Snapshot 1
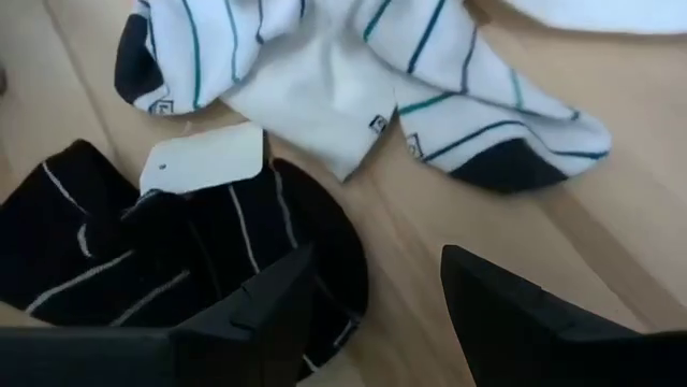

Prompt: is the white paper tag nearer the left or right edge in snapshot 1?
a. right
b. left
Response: b

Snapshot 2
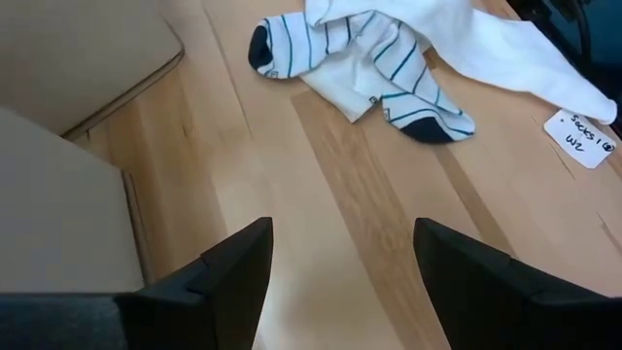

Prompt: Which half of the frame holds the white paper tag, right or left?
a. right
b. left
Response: a

